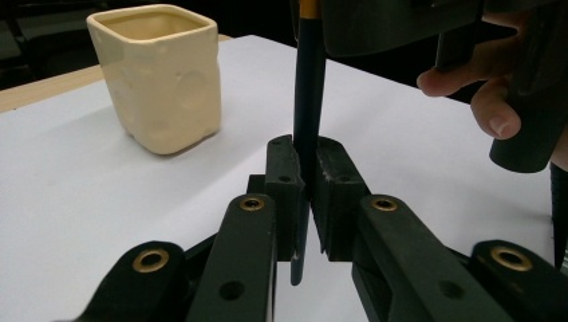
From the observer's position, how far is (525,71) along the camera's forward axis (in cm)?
9.8

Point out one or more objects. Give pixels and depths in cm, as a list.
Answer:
- brush [308, 101]: 8.1 cm
- cup [161, 81]: 22.3 cm

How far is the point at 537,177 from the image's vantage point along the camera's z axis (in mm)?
300

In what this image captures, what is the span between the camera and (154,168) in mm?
262

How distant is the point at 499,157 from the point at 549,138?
21 millimetres

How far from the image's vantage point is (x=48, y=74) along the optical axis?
2.714 ft

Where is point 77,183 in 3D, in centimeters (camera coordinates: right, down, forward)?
(-17.4, 1.8, 24.2)

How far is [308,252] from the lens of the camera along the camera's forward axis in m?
0.211

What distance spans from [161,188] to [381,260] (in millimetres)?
221

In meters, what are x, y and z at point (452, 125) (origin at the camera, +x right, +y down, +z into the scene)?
(0.212, -0.045, 0.365)

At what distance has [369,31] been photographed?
0.066 metres

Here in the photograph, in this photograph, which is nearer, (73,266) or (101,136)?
(73,266)

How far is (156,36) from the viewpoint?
280 millimetres

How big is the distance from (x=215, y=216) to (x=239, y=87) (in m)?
0.214

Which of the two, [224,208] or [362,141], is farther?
[362,141]

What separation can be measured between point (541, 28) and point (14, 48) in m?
1.794

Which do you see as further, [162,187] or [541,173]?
[541,173]

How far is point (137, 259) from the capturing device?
0.193 feet
